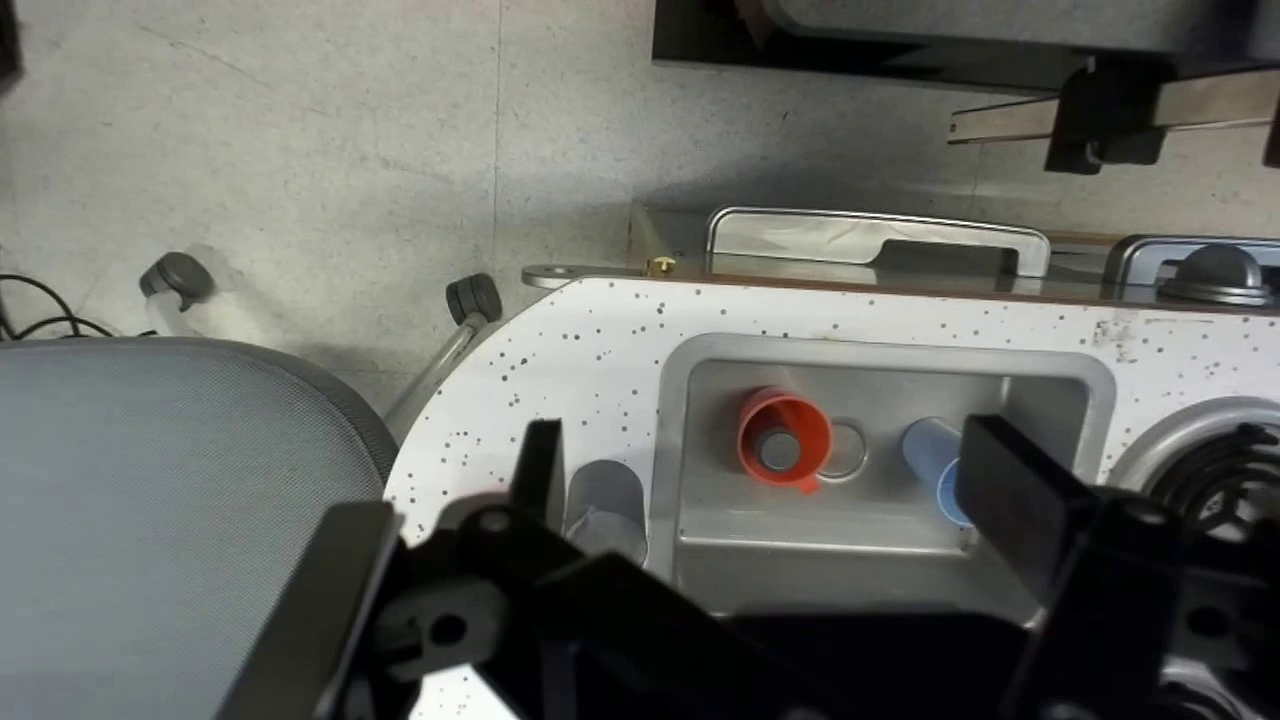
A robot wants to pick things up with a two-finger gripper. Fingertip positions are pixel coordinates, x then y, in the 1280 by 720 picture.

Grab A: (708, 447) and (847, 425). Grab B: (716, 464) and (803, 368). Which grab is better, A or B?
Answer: A

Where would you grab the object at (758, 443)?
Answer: [[718, 441], [834, 441]]

